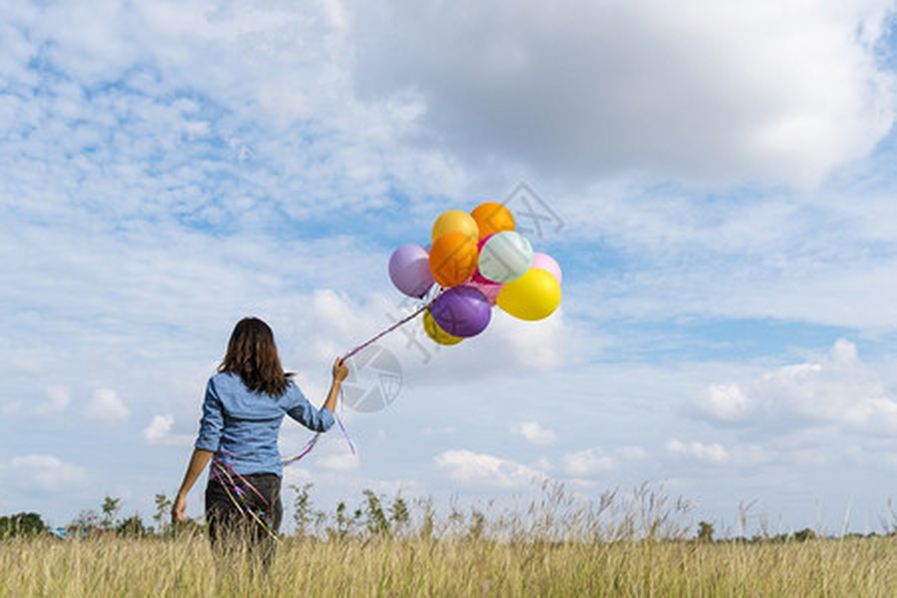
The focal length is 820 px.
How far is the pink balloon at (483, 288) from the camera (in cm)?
668.0
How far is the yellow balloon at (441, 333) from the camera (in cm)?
678.5
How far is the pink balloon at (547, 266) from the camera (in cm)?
674.0
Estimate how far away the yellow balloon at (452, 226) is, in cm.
638.3
